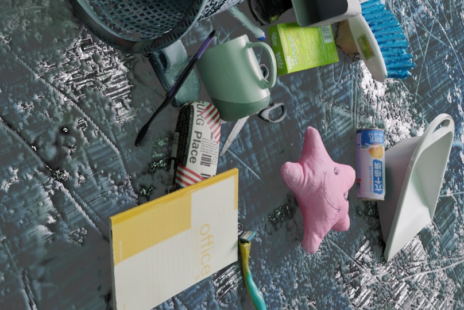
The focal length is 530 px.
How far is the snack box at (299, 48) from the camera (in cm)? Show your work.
Endpoints: (272, 50), (333, 36)
Actual size ≈ 11.0 cm
Size in pixels = √((333 − 272)² + (50 − 36)²) = 63 px
Distance from the camera = focal length × actual size / size in pixels = 530 × 11.0 / 63 = 92.5 cm
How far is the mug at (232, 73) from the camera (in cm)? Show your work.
Endpoints: (203, 84), (275, 55)
Actual size ≈ 11.0 cm
Size in pixels = √((275 − 203)² + (84 − 55)²) = 78 px
Distance from the camera = focal length × actual size / size in pixels = 530 × 11.0 / 78 = 74.7 cm
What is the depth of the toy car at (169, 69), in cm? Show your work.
Endpoints: (165, 47), (193, 101)
Actual size ≈ 8.3 cm
Size in pixels = √((193 − 165)² + (101 − 47)²) = 61 px
Distance from the camera = focal length × actual size / size in pixels = 530 × 8.3 / 61 = 72.1 cm
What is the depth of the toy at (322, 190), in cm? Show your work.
Endpoints: (308, 126), (338, 231)
Actual size ≈ 18.3 cm
Size in pixels = √((338 − 308)² + (231 − 126)²) = 109 px
Distance from the camera = focal length × actual size / size in pixels = 530 × 18.3 / 109 = 89.0 cm
